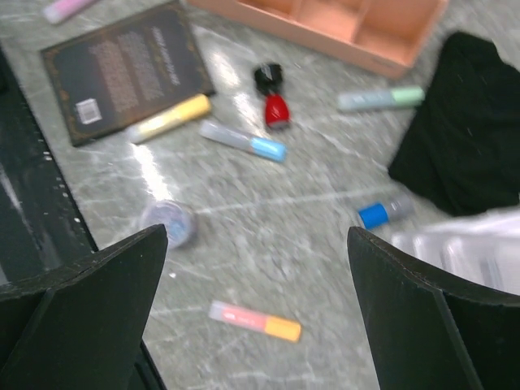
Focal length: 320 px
Query: Sweeping right in the camera image, does the gripper travel away from or toward the small labelled bottle at (x=376, y=214)?
Result: Toward
Query: Looking at this photo directly, which side of the picture is the small labelled bottle at (x=376, y=214) on, right or left?
Result: Right
